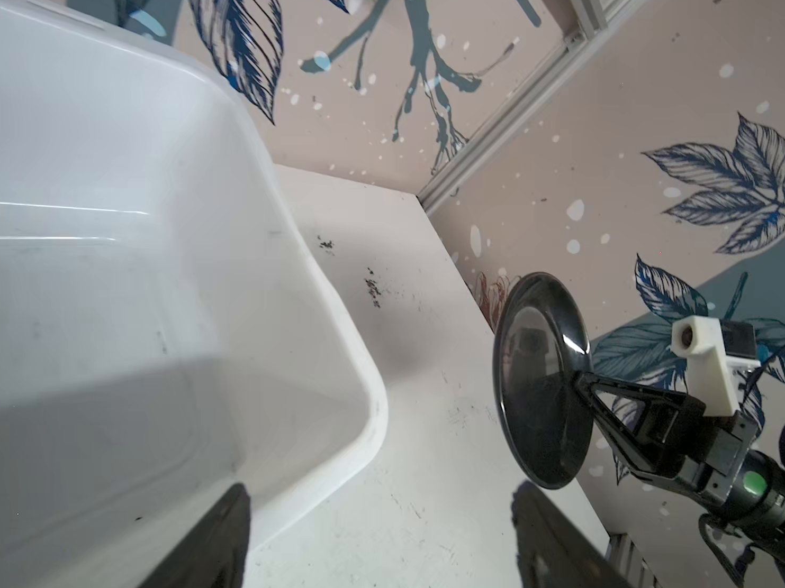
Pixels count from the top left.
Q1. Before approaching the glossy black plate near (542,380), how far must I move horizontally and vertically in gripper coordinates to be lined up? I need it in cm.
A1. right: 13.7 centimeters; down: 10.3 centimeters

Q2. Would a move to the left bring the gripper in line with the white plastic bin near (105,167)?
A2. yes

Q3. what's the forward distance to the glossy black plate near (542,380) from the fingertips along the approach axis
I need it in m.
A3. roughly 0.170 meters

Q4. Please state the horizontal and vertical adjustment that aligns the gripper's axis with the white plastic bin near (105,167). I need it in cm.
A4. left: 22.7 centimeters; up: 4.3 centimeters

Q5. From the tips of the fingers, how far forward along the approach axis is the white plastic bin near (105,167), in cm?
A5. roughly 25.4 centimeters

